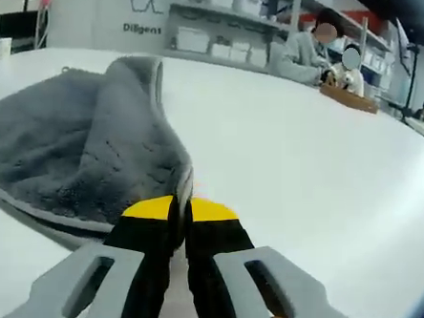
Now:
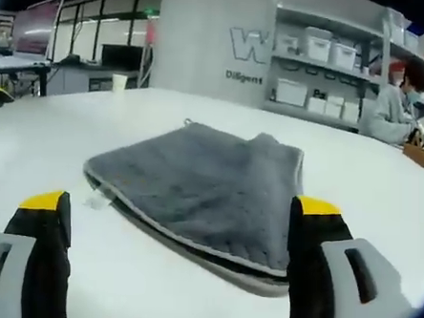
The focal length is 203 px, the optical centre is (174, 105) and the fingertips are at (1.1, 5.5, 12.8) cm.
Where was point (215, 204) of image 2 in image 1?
[69, 152]
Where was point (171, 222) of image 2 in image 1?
[12, 182]
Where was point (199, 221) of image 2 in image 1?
[44, 176]
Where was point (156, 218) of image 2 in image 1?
out of view
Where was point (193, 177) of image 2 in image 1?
[52, 124]
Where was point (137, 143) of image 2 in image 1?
out of view
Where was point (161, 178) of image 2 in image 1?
[14, 130]
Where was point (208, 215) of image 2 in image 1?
[60, 167]
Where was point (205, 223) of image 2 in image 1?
[52, 179]
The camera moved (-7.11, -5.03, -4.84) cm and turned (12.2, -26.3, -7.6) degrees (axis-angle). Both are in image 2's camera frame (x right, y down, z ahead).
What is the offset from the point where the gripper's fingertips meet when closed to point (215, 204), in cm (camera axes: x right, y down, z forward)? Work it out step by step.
Same point in image 1: (69, 152)
Lens distortion: too large to triangulate
Estimated depth: about 22.1 cm
Right of the camera: about 4.9 cm
Down from the camera: about 12.0 cm
From the fingertips = (right, down, depth) - fingertips = (4.9, 12.0, 22.1) - (1.1, 5.5, 12.8) = (3.8, 6.5, 9.3) cm
Would the fingertips close on that exact spot? no
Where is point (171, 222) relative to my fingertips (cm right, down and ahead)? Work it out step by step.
Same point in image 1: (12, 182)
Lens distortion: too large to triangulate
Estimated depth: about 18.5 cm
Right of the camera: about -0.3 cm
Down from the camera: about 12.0 cm
From the fingertips = (right, down, depth) - fingertips = (-0.3, 12.0, 18.5) - (1.1, 5.5, 12.8) = (-1.4, 6.5, 5.7) cm
Would the fingertips close on that exact spot? no
